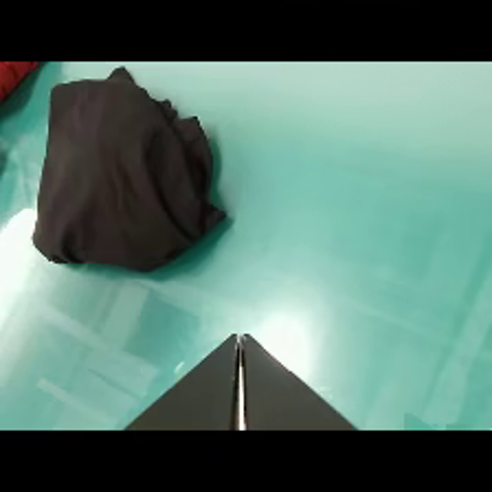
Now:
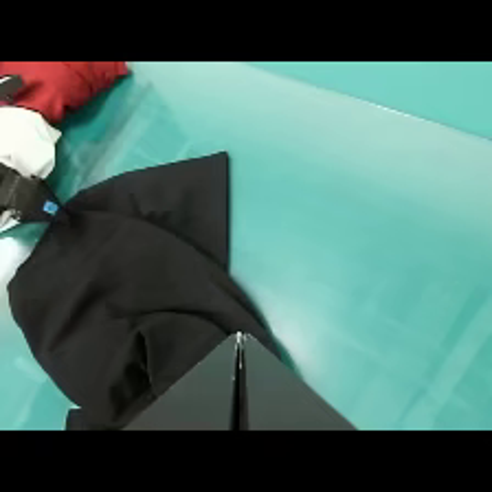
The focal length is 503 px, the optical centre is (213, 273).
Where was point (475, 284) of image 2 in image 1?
[470, 211]
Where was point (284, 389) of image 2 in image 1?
on the gripper
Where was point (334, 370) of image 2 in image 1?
[320, 338]
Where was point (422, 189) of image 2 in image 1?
[394, 113]
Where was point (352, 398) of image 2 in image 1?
[344, 368]
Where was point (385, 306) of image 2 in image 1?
[368, 255]
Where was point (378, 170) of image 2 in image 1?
[341, 100]
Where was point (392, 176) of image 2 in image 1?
[357, 105]
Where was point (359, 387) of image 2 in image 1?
[350, 354]
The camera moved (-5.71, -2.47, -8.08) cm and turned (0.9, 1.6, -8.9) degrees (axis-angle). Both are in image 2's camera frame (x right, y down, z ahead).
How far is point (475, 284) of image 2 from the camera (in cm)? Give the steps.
Match in image 1: (470, 211)
Lens distortion: small
Without the rotation = (470, 211) rotated by (-0.9, -1.6, 8.9) degrees = (458, 259)
Disparity in y = 259 − 284 = -25 px
Pixels from centre = 259 − 273 = -14 px
Depth = (focal length × move down − pixels from centre × move ahead) / disparity = (503 × (-2.47) − (-14) × (-8.08)) / (-25) = (-1242.41 − 113.12) / (-25) = -1355.53 / (-25) = 54.2 cm
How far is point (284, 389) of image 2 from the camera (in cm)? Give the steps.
Match in image 1: it moves with the camera, so can't triangulate
Estimated depth ≈ 12.4 cm
